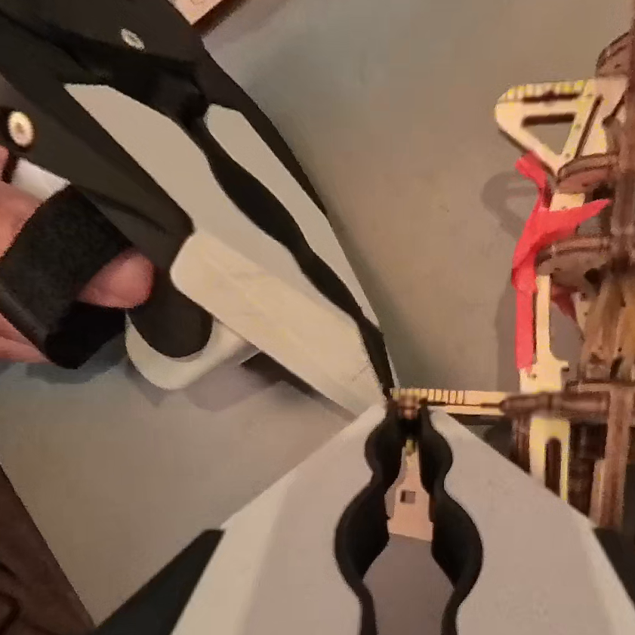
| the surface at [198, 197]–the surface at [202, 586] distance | 9.9 cm |
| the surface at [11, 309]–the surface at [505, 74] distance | 14.5 cm |
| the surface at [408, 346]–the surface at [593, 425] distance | 7.4 cm |
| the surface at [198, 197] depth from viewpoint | 15.9 cm |
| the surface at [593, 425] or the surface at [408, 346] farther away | The surface at [408, 346] |
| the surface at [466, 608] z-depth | 7.2 cm |
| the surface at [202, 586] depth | 8.1 cm |
